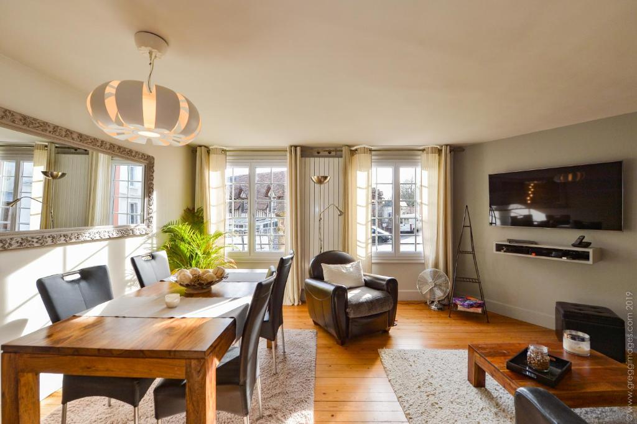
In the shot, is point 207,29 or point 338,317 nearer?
point 207,29

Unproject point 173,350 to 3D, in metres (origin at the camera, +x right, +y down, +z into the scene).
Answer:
(-0.64, 0.61, 1.20)

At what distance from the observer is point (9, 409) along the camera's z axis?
123 centimetres

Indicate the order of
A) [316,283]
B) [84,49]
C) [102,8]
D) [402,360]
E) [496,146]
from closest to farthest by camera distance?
[102,8], [84,49], [402,360], [316,283], [496,146]

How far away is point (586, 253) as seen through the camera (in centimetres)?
294

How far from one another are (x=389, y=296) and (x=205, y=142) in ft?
11.0

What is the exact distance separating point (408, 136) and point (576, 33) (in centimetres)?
216

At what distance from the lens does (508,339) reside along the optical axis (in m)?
3.07

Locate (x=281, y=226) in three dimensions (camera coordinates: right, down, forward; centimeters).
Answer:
(-61, 24, 449)

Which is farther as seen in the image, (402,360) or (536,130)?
(536,130)

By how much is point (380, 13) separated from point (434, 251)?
354 cm

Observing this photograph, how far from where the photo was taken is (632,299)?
2844mm

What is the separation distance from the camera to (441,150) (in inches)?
166

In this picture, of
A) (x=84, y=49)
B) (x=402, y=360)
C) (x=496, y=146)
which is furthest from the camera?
(x=496, y=146)

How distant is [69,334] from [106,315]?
0.26 m

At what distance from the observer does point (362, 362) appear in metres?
2.59

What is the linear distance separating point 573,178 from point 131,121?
430cm

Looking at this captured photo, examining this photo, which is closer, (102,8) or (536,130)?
(102,8)

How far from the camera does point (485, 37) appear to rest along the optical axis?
5.38 ft

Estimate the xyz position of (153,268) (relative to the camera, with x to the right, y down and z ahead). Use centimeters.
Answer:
(-157, 54, 259)

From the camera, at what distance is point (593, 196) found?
3023mm

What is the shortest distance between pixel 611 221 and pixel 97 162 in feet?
17.1

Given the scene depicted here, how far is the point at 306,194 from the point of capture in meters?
4.39
